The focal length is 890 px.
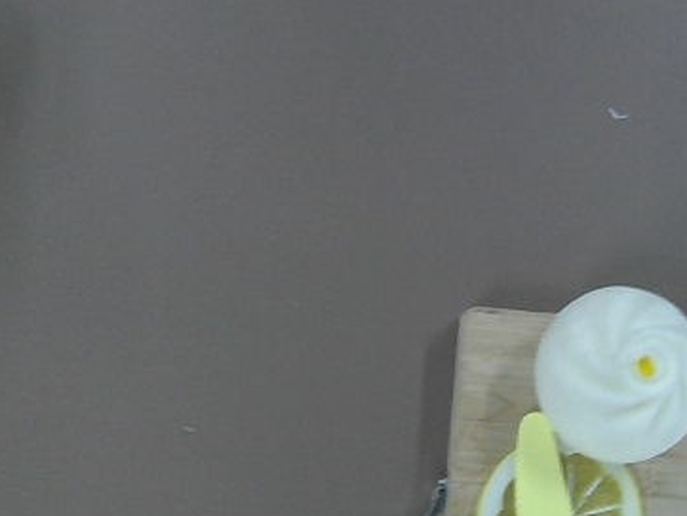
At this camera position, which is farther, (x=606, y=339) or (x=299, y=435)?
(x=299, y=435)

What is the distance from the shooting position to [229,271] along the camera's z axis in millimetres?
332

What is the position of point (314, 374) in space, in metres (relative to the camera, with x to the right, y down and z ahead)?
(-0.010, 0.042, 0.324)

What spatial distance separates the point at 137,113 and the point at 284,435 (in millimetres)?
130

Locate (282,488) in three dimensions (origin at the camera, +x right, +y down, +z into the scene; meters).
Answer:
(-0.022, 0.083, 0.316)

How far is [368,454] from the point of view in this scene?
31.8 centimetres

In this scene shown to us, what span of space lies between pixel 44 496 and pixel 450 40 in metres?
0.22

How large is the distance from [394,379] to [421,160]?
8.4 cm

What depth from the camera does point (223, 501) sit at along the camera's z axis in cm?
31.6

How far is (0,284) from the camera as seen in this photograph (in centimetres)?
33.1

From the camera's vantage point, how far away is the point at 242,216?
1.102 ft

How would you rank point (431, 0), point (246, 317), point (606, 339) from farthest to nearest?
1. point (431, 0)
2. point (246, 317)
3. point (606, 339)

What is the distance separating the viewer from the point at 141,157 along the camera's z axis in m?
0.34

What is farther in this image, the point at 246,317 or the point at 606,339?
the point at 246,317

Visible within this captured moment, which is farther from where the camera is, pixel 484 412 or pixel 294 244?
pixel 294 244

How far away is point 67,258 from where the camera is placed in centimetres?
33.3

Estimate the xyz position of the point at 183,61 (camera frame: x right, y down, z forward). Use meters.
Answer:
(-0.059, -0.073, 0.348)

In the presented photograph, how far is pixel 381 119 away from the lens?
34.3 centimetres

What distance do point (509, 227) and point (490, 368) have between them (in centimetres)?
5.8

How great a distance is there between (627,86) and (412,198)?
0.10m

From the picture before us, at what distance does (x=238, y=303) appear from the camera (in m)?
0.33

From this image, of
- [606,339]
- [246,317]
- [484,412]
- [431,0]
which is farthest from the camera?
[431,0]

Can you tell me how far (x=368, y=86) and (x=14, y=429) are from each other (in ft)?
0.58
